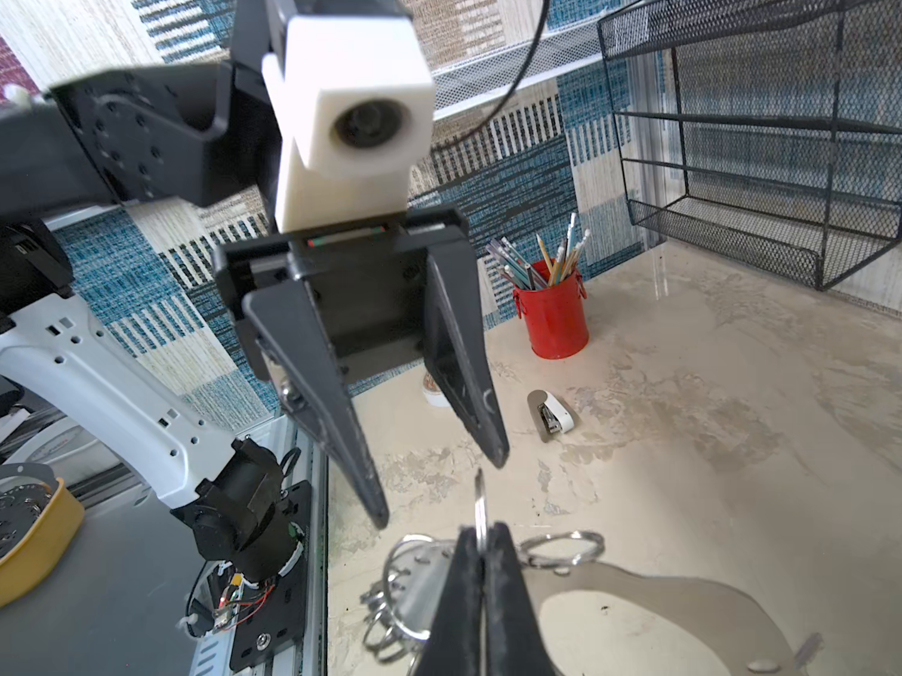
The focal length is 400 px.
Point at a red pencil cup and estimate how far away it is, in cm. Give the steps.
Position in the image: (550, 311)
Edge pixels: (527, 327), (582, 310)
Size in pixels = √((582 − 527)² + (327 − 310)²) = 58 px
Actual size ≈ 8.3 cm
Distance from the camera = focal length × actual size ÷ size in pixels = 400 × 8.3 ÷ 58 = 57.2 cm
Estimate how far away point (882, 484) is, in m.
0.344
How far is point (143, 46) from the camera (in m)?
0.500
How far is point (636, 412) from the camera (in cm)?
48.4
